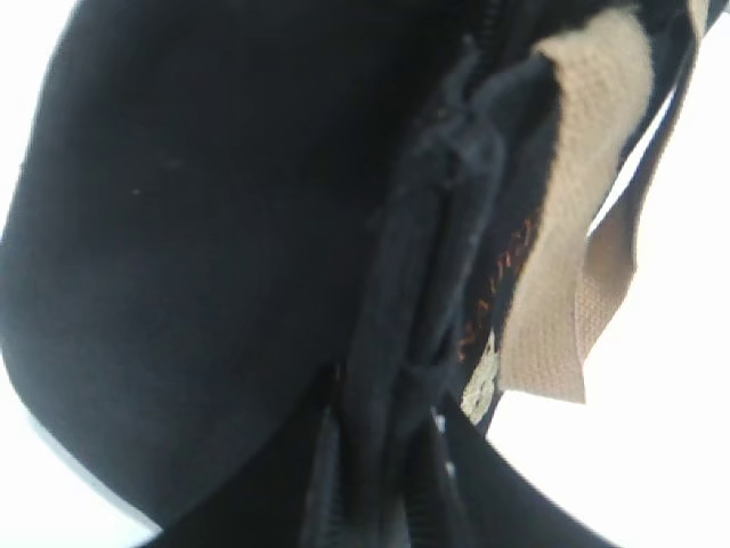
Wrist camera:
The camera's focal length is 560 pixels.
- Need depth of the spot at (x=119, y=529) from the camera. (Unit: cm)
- It's about 20.3 centimeters away.
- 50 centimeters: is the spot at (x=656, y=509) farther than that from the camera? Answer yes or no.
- no
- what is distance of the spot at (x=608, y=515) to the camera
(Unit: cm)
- It's 23.2 centimeters away.
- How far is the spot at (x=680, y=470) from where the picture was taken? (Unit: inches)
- It's roughly 9.8 inches from the lens.
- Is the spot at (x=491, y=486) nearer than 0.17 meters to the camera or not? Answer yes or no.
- yes
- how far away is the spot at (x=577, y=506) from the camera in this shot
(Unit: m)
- 0.233 meters, roughly.
